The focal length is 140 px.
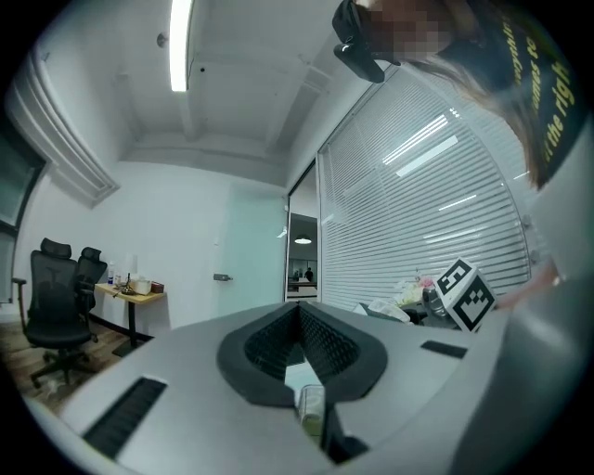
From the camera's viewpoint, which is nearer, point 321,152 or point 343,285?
point 343,285

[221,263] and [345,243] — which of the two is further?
[221,263]

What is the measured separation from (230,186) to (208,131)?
144.8 centimetres

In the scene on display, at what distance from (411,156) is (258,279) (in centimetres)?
191.7

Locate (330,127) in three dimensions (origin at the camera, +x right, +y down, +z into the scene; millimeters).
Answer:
(350, -1122, 1218)

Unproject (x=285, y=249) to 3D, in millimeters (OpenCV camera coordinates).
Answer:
(-169, 195, 2017)

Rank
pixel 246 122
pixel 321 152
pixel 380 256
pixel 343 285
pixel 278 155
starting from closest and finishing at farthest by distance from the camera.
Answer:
pixel 380 256, pixel 343 285, pixel 321 152, pixel 246 122, pixel 278 155

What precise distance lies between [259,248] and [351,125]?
5.712 ft

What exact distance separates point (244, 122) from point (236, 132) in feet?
0.89

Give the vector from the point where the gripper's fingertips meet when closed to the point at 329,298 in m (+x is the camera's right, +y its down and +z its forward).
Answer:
(0.222, 0.385, 0.808)

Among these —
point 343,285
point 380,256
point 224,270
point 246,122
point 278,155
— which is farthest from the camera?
point 278,155

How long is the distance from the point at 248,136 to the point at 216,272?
250.8cm

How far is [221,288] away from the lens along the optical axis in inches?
62.36

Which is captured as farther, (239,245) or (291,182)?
(291,182)

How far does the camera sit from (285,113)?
186.6cm

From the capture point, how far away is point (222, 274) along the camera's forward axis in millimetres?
1630

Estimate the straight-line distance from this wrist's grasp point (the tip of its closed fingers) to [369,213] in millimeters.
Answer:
772

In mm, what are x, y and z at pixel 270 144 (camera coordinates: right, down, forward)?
(-519, -1800, 2442)

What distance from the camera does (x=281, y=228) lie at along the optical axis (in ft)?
6.80

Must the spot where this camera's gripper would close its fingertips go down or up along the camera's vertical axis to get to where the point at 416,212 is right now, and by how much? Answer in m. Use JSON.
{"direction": "up", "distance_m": 0.152}

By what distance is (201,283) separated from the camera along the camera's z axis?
4.950ft

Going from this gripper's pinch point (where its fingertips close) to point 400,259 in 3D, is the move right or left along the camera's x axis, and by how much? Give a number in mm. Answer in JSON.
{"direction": "right", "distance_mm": 451}

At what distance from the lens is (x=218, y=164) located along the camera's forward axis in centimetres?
202.4

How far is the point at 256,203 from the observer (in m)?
2.02

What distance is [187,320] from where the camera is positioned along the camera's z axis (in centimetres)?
132.0

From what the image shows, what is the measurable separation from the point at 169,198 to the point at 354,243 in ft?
7.73

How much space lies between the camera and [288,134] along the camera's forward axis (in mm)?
2344
